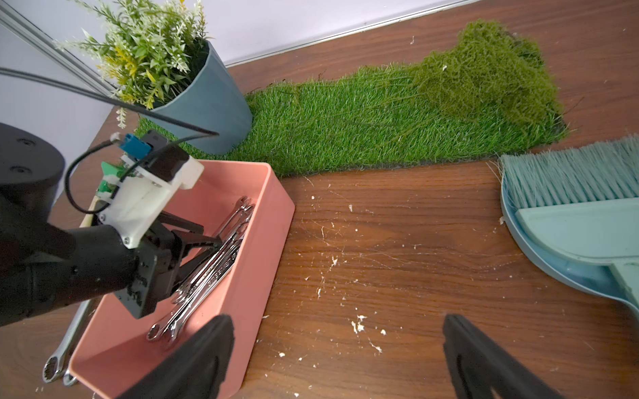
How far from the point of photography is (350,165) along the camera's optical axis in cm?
32.0

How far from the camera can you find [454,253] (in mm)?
241

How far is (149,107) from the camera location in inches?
11.17

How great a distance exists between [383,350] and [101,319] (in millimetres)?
298

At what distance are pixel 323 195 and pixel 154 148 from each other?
0.646ft

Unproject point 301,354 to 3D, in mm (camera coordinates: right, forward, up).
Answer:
(-20, 249, -157)

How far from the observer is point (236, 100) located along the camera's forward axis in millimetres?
375

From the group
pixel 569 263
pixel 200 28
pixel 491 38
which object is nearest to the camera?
pixel 569 263

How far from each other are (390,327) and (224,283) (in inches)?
8.50

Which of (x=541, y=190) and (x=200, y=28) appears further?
(x=200, y=28)

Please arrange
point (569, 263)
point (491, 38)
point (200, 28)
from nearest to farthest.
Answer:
point (569, 263) → point (491, 38) → point (200, 28)

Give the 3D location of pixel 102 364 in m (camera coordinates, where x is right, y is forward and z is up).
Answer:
(-0.223, 0.238, -0.158)

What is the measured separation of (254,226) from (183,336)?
186 mm

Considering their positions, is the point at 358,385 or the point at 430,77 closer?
the point at 358,385

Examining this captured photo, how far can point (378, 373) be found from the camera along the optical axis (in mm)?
220

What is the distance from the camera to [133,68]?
284 millimetres

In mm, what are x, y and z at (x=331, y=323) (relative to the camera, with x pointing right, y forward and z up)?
(13, 252, -127)

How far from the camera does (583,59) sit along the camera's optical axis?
282 millimetres

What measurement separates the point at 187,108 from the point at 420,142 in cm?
31.5

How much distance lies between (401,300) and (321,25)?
19.84 inches

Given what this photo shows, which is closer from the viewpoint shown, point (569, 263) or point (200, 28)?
point (569, 263)

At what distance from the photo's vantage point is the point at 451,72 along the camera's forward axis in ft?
0.89

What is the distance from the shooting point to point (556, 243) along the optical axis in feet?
0.65
